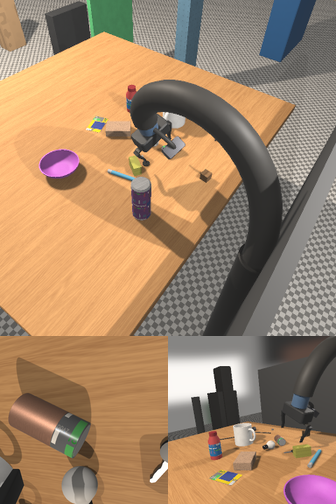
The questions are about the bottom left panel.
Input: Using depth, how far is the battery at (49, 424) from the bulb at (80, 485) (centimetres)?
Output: 6.5 centimetres
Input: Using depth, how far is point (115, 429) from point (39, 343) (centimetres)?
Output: 9.2 centimetres
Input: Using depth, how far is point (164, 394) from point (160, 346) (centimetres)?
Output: 3.2 centimetres
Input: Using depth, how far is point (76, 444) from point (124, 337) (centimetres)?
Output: 8.1 centimetres
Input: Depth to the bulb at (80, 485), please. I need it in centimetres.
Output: 16.8 centimetres
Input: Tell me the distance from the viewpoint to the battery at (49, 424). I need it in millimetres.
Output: 145 millimetres
